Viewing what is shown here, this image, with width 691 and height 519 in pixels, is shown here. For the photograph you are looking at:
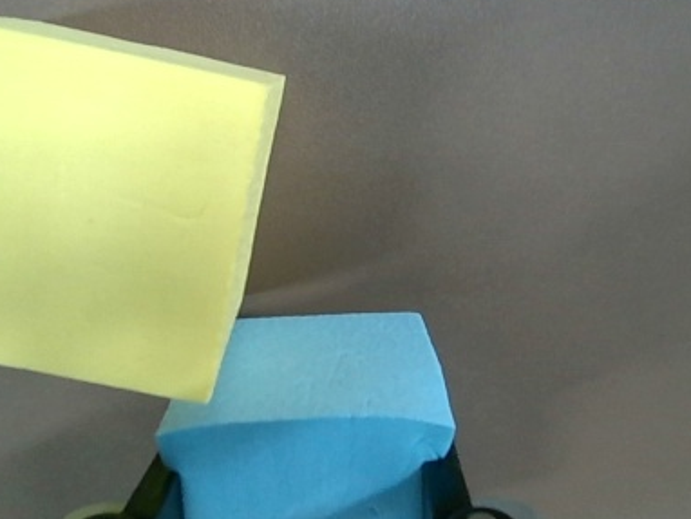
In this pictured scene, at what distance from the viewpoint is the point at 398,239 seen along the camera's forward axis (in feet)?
0.603

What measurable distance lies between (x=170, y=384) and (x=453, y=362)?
0.089m

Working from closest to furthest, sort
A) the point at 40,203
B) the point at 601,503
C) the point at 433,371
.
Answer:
the point at 40,203
the point at 433,371
the point at 601,503

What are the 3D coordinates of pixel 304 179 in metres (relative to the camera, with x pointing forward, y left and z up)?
(0.179, 0.010, 0.020)

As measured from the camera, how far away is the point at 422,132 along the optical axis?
176 mm

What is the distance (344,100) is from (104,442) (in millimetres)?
114

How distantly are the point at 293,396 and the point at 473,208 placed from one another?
7.3cm

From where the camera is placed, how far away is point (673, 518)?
0.211m

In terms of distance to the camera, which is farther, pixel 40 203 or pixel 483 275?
pixel 483 275

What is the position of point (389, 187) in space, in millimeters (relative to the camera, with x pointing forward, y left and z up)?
(180, -11, 19)

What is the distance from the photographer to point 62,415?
19.4 centimetres

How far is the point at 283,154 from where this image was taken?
0.177 meters

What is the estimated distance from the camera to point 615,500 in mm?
208

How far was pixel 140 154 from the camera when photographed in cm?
11.8

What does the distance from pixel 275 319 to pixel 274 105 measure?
5.6 centimetres

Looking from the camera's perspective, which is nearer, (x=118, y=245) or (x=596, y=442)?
(x=118, y=245)

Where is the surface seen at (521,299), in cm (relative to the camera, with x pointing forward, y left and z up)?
(19.0, -4.8, -1.1)

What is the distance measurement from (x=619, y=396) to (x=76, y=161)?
0.515ft

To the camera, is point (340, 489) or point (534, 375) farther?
point (534, 375)

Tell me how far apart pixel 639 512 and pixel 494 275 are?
0.286 ft

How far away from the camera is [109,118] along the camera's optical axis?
0.383 feet

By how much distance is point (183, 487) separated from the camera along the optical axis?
0.141 metres

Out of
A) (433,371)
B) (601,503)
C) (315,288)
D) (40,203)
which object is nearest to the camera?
(40,203)
